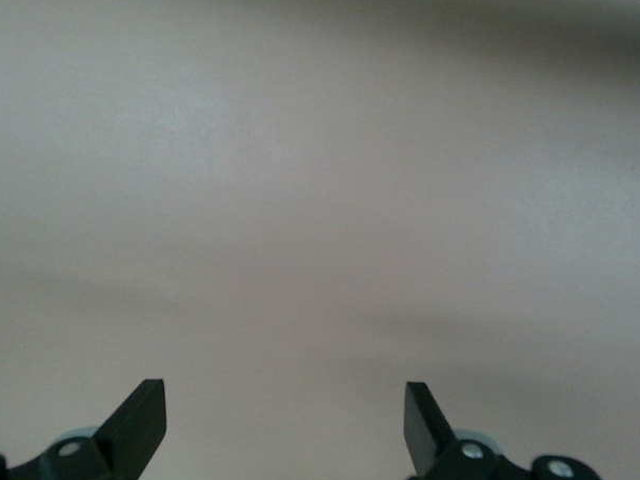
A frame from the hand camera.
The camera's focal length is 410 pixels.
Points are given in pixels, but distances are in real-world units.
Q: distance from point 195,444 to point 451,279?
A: 17.1 inches
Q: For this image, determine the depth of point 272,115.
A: 21.5 inches
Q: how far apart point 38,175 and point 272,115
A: 13.3 inches
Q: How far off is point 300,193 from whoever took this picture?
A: 21.8 inches
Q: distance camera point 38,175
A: 22.1 inches
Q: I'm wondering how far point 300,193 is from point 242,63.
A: 7.4 inches
